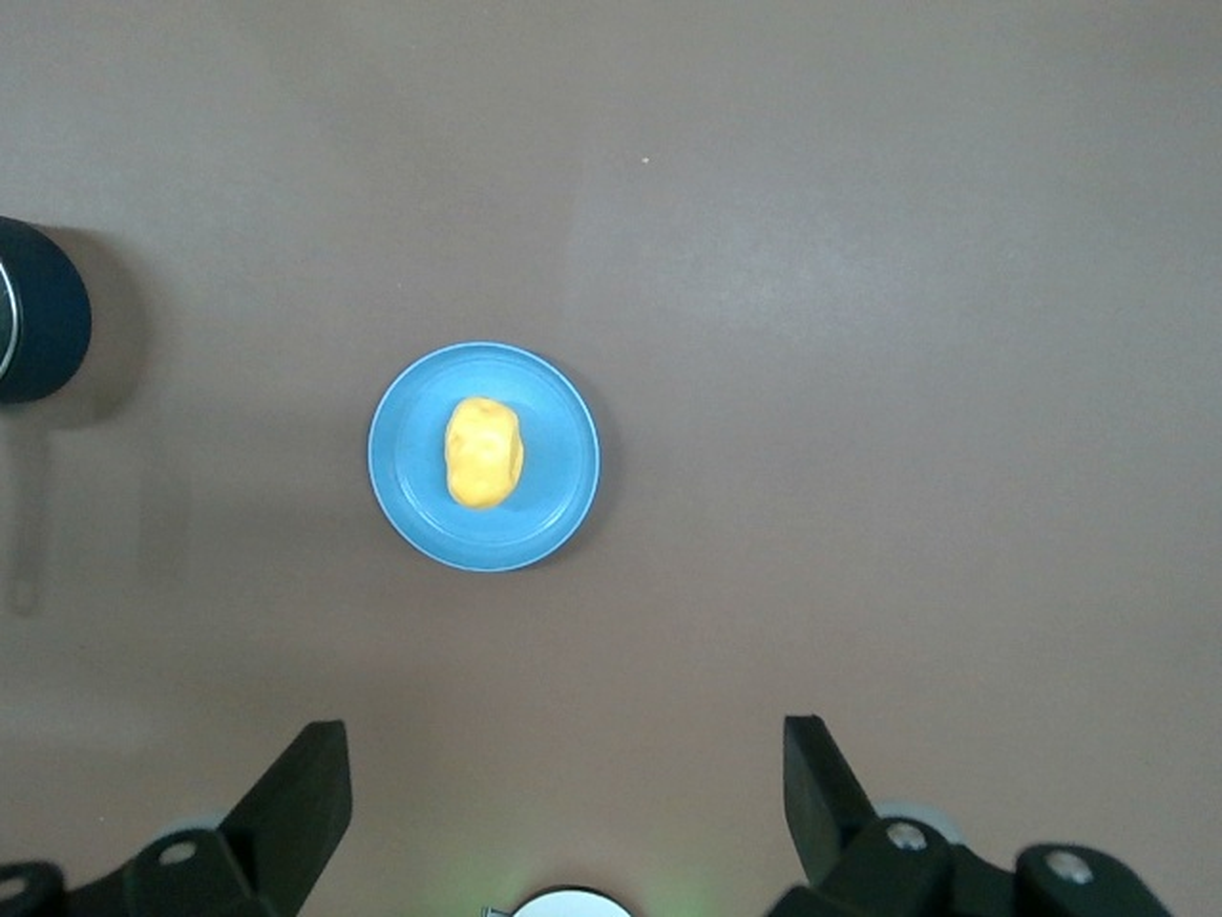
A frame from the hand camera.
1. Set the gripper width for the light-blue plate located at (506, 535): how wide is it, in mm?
196 millimeters
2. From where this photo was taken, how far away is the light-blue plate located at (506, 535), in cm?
65.0 centimeters
